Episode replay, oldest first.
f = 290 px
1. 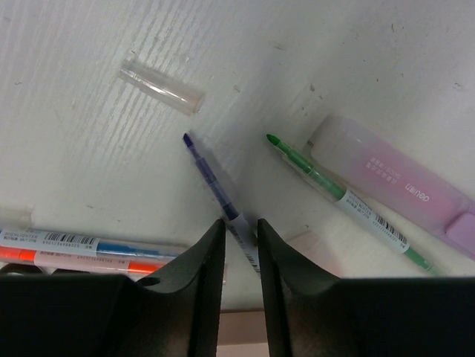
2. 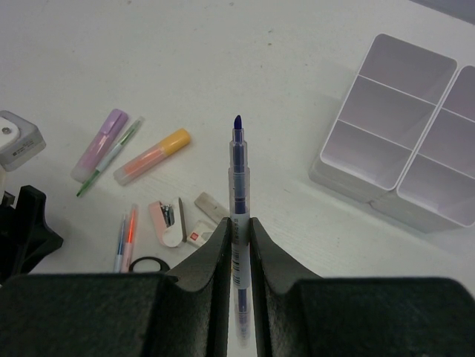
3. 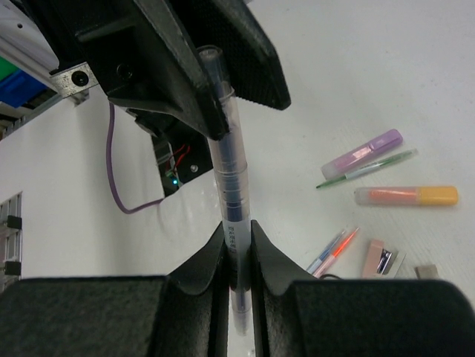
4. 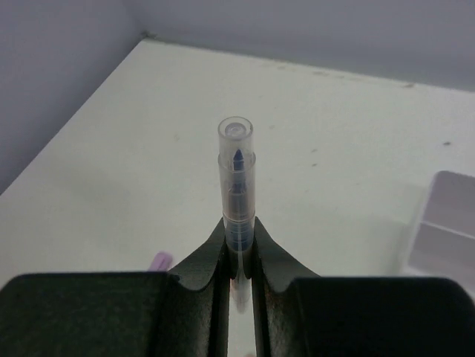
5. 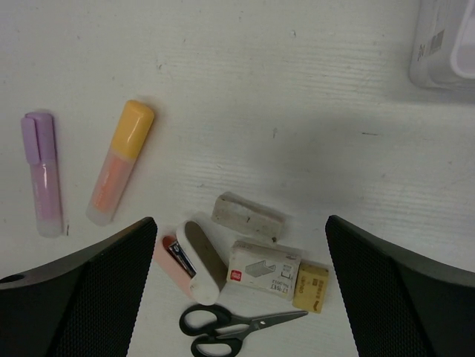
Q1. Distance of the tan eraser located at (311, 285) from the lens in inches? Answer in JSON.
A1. {"value_in": 8.4}

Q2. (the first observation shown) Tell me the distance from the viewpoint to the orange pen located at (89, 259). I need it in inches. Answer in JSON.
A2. {"value_in": 6.0}

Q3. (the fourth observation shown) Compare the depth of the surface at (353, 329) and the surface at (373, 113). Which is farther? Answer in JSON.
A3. {"value": "surface at (373, 113)"}

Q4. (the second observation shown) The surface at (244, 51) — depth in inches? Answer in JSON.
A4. {"value_in": 18.9}

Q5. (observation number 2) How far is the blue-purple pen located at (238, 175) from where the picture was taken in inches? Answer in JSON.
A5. {"value_in": 5.3}

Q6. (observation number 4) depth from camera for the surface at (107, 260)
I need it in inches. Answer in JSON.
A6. {"value_in": 18.0}

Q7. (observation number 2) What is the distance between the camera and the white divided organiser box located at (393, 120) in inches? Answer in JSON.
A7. {"value_in": 14.1}

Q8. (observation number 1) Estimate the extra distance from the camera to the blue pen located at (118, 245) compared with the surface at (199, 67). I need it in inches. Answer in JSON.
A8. {"value_in": 1.2}

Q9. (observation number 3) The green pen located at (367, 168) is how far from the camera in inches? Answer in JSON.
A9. {"value_in": 16.3}

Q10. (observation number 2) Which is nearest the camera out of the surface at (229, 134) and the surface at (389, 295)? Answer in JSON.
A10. {"value": "surface at (389, 295)"}

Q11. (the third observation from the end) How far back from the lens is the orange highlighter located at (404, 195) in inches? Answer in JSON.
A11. {"value_in": 14.8}

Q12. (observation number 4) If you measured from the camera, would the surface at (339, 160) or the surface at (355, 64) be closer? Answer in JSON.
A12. {"value": "surface at (339, 160)"}

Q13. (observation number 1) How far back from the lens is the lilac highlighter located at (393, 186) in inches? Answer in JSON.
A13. {"value_in": 5.2}

